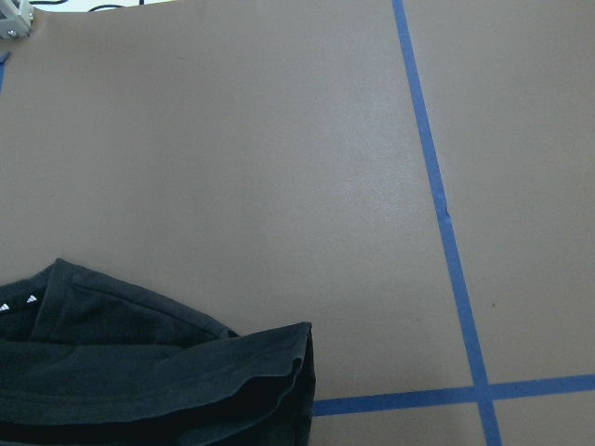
From the look of it, the point at (132, 372) is 31 cm from the camera.
Of the point at (185, 111) and the point at (494, 282), the one in front from the camera's view is the point at (494, 282).
Given the point at (459, 317) and the point at (281, 163), the farther one from the lens is the point at (281, 163).
In camera coordinates, the point at (381, 318) has a depth of 31 cm.
The range from the camera to the point at (173, 351) is 31 cm.
The distance from the point at (132, 372) to the point at (381, 318) is 18 cm.
